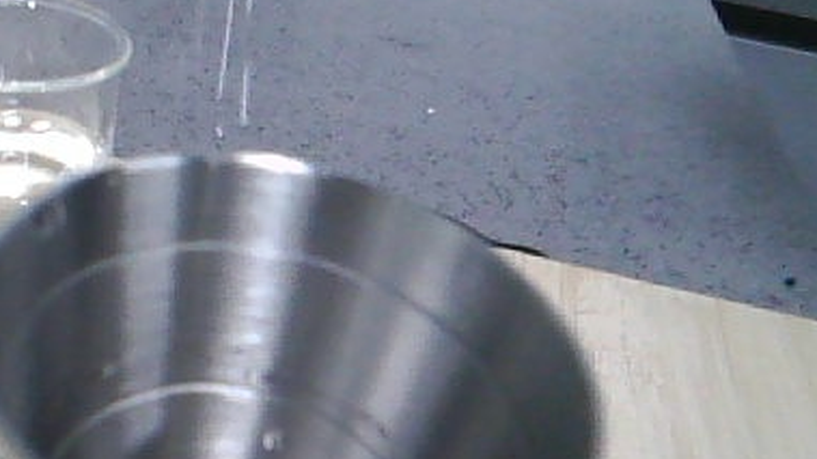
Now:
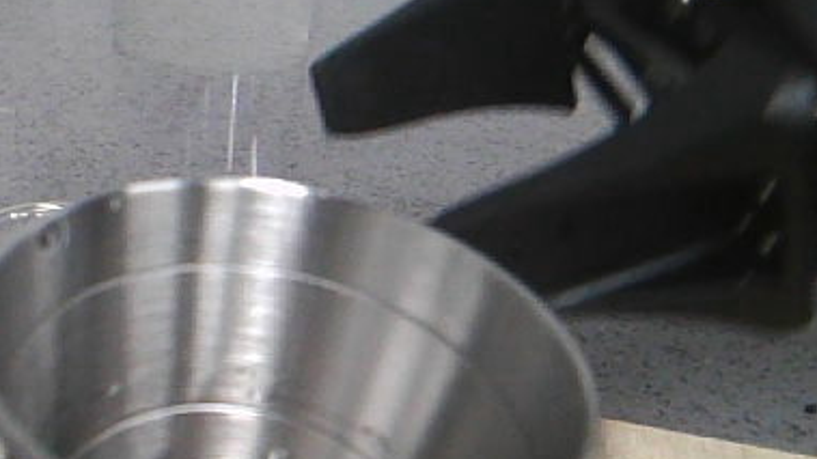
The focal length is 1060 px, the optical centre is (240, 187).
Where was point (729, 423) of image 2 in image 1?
[707, 288]
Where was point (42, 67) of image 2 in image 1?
out of view
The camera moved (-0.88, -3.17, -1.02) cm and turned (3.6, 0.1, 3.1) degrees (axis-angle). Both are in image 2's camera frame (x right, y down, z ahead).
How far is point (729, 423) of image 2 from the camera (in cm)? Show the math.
Match in image 1: (707, 288)
Lens distortion: small
With the camera's turn undone = (707, 288) rotated by (-3.6, -0.1, -3.1) degrees = (715, 330)
Parallax in y = 330 - 423 = -93 px
Pixels from centre = 330 - 187 = 143 px
Depth = (focal length * move down - pixels from centre * move ahead) / parallax = (1060 * (-3.17) - 143 * (-1.02)) / (-93) = (-3360.2 - (-145.86)) / (-93) = -3214.34 / (-93) = 34.6 cm
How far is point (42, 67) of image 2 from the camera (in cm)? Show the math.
Match in image 1: out of view, so can't triangulate
Depth by eye: about 55.6 cm
